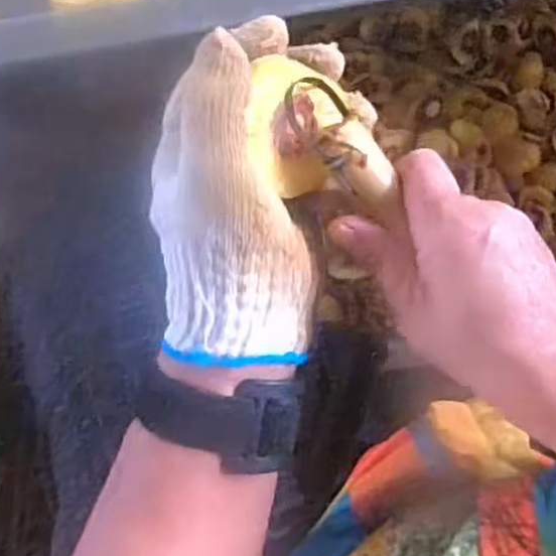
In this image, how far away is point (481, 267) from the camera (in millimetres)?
272

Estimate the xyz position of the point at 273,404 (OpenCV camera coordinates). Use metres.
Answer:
(0.000, 0.046, 0.294)

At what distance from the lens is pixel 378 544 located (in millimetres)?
319

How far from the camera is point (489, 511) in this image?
0.305 metres

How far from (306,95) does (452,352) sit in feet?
0.382

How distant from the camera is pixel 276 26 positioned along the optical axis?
0.974ft

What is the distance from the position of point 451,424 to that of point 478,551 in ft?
0.370

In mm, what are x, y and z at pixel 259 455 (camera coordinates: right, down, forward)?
(-5, 65, 298)

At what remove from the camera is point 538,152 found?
619 mm

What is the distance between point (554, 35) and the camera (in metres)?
0.675

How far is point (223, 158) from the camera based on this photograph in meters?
0.268

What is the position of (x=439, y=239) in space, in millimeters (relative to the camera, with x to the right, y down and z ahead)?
(62, -15, 277)

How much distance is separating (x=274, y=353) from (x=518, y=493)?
0.115 metres

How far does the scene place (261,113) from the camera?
0.287 meters

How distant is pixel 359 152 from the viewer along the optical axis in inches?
11.31
